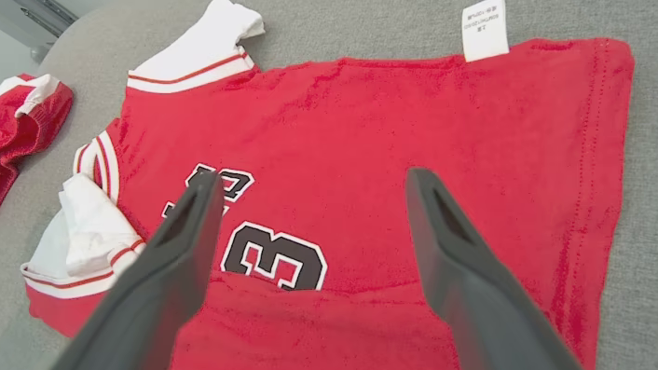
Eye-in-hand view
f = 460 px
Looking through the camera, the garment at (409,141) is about 28.9 cm away.
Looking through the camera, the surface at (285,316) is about 27.7 cm away.
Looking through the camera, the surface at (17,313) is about 44.9 cm away.
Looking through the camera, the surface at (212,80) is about 38.1 cm away.
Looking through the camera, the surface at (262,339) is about 28.4 cm away.
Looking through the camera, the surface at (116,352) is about 6.6 cm away.
